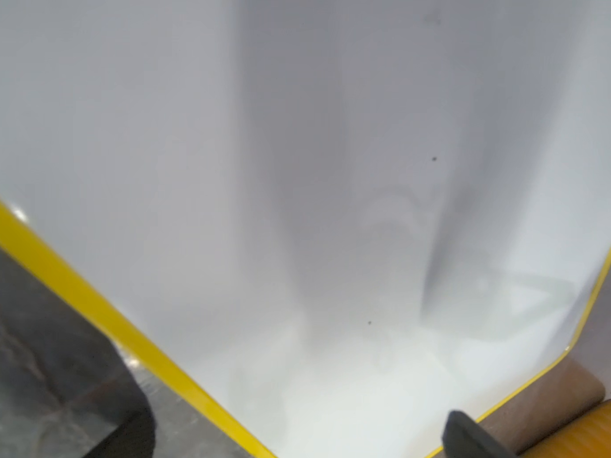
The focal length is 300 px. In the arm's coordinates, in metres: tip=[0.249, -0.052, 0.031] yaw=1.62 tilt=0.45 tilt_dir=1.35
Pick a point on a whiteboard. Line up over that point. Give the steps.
Whiteboard: pixel (274, 183)
Going straight down, the gripper lands at: (266, 379)
Error right in the image ≈ 0.005 m
Error up in the image ≈ 0.069 m
Image right, in the arm's axes = (cos(yaw), sin(yaw)) = (cos(1.62), sin(1.62)) = (-0.049, 0.999)
Image up, in the arm's axes = (-sin(yaw), cos(yaw)) = (-0.999, -0.049)
Move = error right × image right + error up × image up = 0.005 × (-0.049, 0.999) + 0.069 × (-0.999, -0.049) = (-0.069, 0.002) m
New position = tip + move = (0.249, -0.052) + (-0.069, 0.002) = (0.180, -0.050) m
Length of the move = √((-0.069)² + 0.002²) = 0.069 m
Lined up already (within 0.02 m)? 0.069 ≥ 0.02, so no
